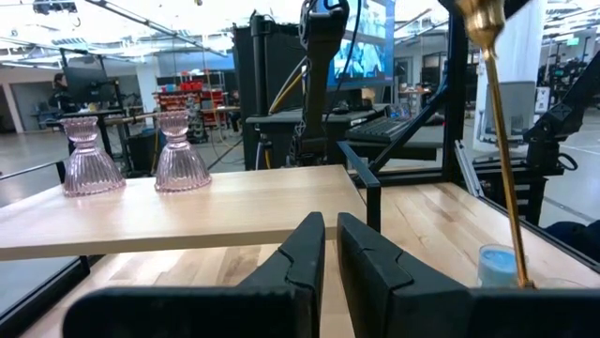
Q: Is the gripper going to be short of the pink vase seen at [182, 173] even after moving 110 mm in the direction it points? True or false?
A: True.
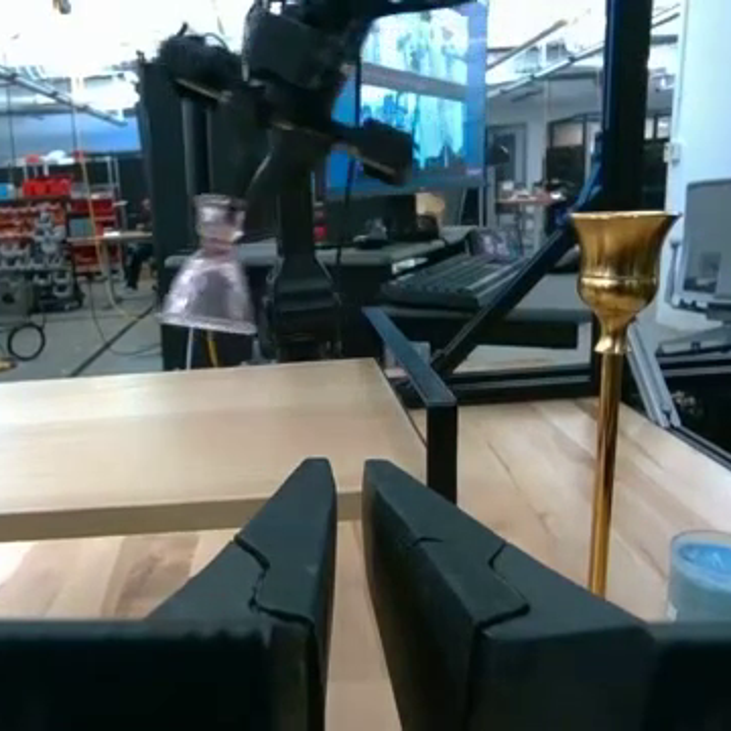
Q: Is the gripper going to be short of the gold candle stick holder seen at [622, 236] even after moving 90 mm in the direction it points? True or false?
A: True.
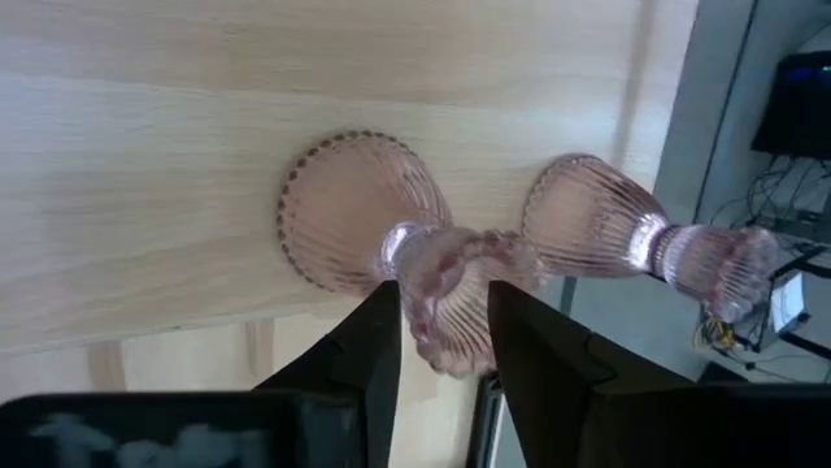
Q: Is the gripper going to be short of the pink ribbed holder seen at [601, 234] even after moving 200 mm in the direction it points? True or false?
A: False.
